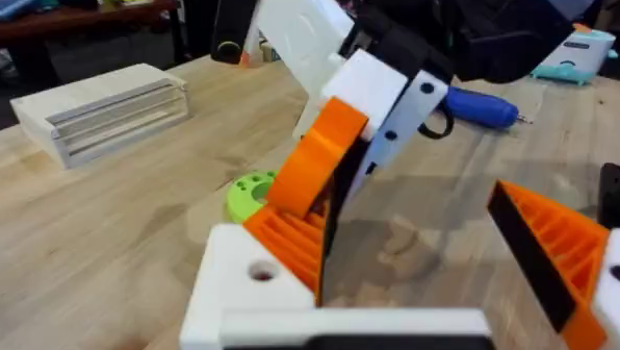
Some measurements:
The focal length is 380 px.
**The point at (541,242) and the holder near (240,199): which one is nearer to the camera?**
The point at (541,242) is closer to the camera.

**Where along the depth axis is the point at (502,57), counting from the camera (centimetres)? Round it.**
Roughly 27 centimetres.

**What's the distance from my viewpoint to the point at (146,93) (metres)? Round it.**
Approximately 0.53 metres.

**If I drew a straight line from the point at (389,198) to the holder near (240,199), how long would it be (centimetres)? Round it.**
roughly 17 centimetres

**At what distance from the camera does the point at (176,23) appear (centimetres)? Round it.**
Estimated at 256 centimetres.

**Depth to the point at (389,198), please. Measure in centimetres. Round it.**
Looks like 44 centimetres.

